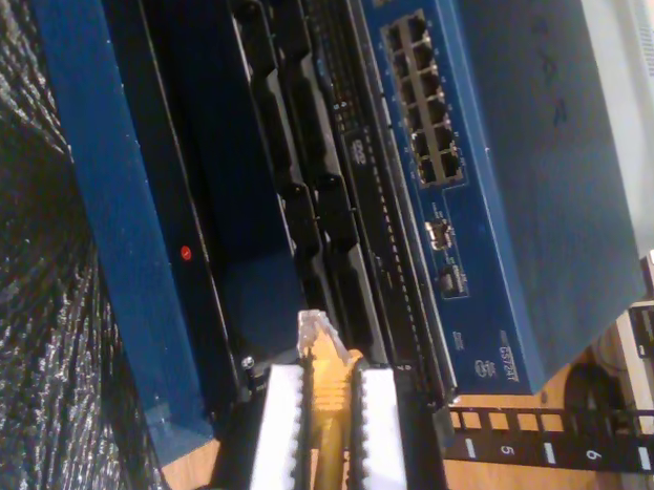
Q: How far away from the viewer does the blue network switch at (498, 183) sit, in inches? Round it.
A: 13
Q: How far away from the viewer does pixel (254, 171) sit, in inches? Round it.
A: 16
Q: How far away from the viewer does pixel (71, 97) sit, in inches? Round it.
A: 18
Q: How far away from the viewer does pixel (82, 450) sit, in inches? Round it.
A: 15
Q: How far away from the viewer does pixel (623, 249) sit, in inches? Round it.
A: 18
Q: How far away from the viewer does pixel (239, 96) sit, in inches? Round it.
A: 16
